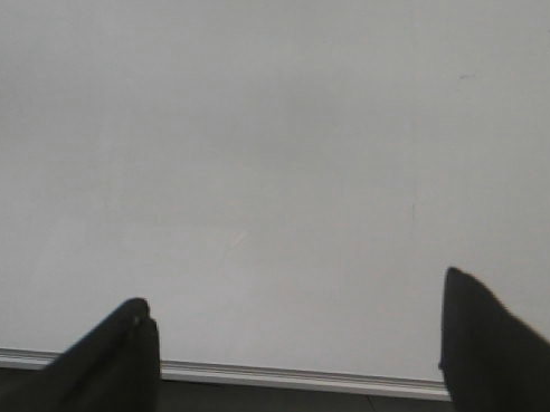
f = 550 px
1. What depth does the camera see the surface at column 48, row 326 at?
About 445 millimeters.
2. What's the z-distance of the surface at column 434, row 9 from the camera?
Around 324 millimeters.
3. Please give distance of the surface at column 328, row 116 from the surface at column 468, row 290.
Roughly 255 millimeters.
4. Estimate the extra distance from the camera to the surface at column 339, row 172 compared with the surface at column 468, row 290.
About 259 millimeters.
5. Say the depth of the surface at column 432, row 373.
It's 435 millimeters away.
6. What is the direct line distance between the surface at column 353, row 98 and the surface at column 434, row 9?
My estimate is 71 millimeters.
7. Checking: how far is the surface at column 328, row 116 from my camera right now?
Close to 356 millimeters.
